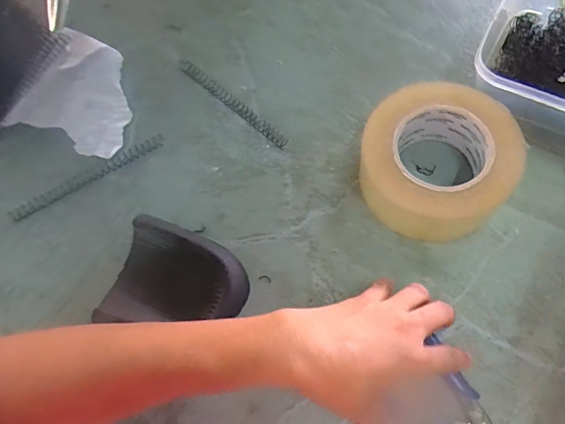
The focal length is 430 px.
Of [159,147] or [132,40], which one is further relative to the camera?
[132,40]

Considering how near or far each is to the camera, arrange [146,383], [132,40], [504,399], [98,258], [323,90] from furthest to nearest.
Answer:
[132,40], [323,90], [98,258], [504,399], [146,383]

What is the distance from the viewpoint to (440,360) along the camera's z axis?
26.6cm

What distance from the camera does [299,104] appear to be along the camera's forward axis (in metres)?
0.444

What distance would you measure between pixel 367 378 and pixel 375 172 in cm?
17.2

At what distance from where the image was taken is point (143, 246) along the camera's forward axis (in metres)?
0.375

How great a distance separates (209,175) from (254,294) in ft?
0.414

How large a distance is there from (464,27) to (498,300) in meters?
0.303

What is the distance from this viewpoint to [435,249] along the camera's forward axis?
0.356 metres

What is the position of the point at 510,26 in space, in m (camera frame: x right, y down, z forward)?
(0.235, -0.192, 0.425)

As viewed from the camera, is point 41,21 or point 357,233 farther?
point 41,21

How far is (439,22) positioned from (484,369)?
36.3 centimetres

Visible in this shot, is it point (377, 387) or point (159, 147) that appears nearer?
point (377, 387)

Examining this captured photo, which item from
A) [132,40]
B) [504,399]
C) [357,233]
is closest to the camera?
[504,399]

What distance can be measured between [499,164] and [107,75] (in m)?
0.418

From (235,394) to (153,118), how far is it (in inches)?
11.36

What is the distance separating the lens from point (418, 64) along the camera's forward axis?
44.9 centimetres

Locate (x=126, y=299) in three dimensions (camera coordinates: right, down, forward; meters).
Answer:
(-0.125, 0.070, 0.356)

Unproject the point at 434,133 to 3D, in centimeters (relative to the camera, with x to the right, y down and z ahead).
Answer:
(14.4, -7.4, 39.4)

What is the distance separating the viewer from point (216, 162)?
16.51 inches

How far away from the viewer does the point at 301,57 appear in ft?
1.556

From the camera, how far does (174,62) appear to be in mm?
495

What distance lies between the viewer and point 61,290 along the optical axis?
0.405m
